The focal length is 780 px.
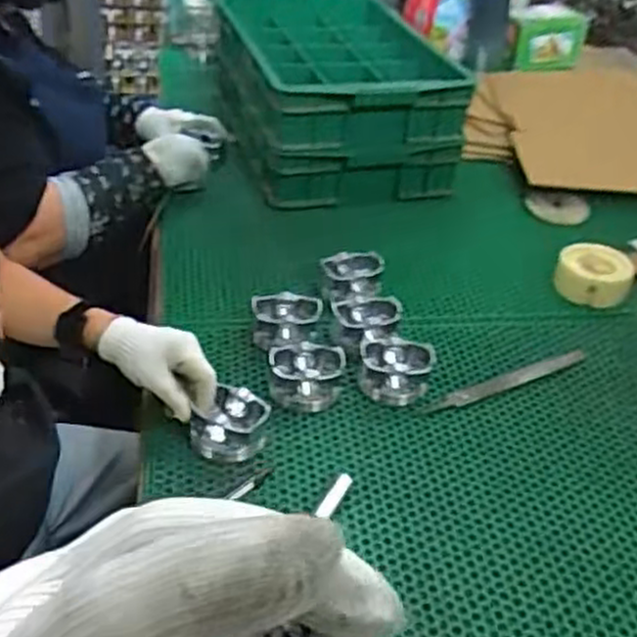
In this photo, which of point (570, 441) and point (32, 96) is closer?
point (570, 441)

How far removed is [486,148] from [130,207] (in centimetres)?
65.2

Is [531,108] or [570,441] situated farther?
[531,108]

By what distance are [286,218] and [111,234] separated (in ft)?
0.92

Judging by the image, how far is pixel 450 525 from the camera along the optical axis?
777 millimetres

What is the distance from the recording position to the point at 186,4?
1836 mm

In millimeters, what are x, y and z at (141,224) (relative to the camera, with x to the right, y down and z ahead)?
(-253, -134, 1099)

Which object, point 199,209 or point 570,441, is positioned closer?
point 570,441

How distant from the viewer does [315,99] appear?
1118 millimetres

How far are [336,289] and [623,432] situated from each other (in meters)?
0.38

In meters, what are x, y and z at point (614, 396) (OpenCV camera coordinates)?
(0.340, 0.090, 0.912)

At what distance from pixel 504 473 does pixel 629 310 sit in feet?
1.14

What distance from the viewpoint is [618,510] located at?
793 mm

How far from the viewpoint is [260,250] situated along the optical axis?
120.3 cm

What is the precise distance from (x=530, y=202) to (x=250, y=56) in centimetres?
50.3

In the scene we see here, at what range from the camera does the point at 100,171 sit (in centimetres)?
104.7

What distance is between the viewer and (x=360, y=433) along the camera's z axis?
0.84 meters

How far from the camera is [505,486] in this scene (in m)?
0.81

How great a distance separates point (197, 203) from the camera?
3.897ft

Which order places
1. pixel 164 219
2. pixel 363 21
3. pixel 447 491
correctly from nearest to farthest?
pixel 447 491 → pixel 164 219 → pixel 363 21

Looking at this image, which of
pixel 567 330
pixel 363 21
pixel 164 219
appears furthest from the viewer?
pixel 363 21

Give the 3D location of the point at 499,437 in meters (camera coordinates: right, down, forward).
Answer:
(0.198, 0.131, 0.861)

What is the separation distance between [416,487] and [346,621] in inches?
26.62
